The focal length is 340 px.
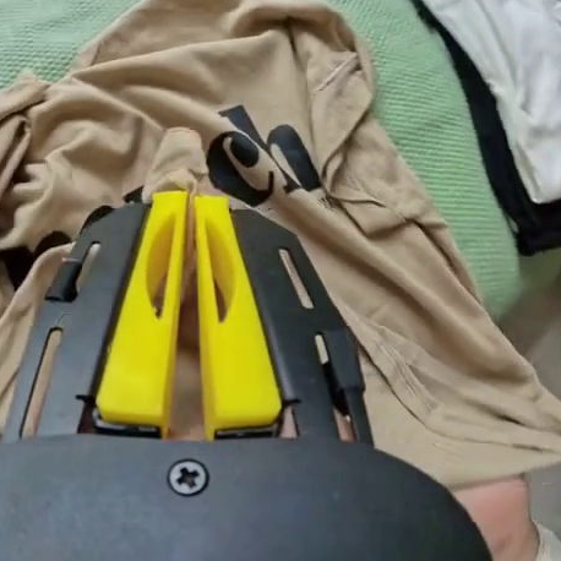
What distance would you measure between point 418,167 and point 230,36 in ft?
0.714

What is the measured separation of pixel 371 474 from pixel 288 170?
0.232 metres

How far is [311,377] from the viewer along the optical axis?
0.254ft

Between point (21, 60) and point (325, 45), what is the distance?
289mm

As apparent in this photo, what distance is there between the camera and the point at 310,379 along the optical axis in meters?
0.077

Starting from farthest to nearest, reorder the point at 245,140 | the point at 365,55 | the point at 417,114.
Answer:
1. the point at 417,114
2. the point at 365,55
3. the point at 245,140

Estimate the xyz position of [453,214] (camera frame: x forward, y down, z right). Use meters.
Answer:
(0.321, -0.057, 0.174)

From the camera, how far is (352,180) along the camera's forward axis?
28.2 cm

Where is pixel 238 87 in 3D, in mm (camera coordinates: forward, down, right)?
(254, -159, -29)

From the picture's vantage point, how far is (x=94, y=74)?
21.2 centimetres

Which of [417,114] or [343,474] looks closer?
[343,474]

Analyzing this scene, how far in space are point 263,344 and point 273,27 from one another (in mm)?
309

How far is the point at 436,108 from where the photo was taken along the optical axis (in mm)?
327

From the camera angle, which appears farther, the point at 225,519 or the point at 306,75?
the point at 306,75

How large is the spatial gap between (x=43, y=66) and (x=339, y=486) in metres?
0.340

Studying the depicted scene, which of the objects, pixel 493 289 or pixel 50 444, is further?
pixel 493 289

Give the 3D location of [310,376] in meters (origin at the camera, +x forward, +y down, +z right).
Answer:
(0.078, 0.022, 0.007)

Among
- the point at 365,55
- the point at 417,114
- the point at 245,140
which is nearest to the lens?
the point at 245,140

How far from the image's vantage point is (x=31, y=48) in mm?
204

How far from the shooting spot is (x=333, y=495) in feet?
0.180

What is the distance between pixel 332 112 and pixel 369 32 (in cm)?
14.8

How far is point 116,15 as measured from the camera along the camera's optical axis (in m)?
0.233

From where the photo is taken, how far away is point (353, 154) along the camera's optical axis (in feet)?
0.921
